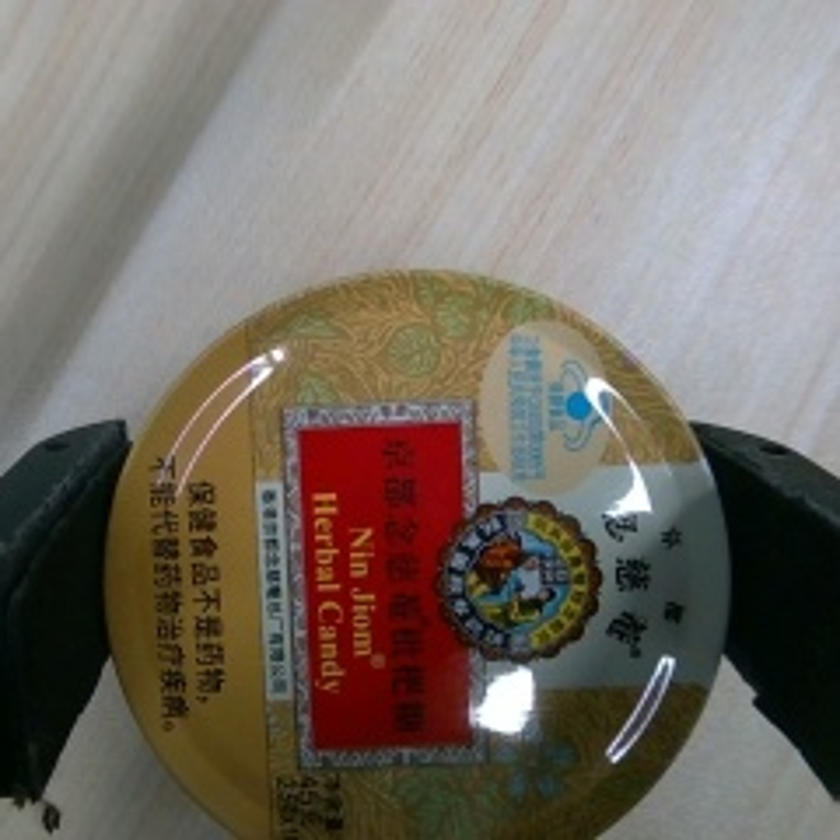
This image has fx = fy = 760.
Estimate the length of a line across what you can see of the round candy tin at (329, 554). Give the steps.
True size ≈ 6.2 cm
Endpoints: (110, 554), (726, 554)
Size in pixels = 726 - 110 = 616 px
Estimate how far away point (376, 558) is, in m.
0.087
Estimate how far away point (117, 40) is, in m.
0.114
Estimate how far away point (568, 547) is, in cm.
7.8
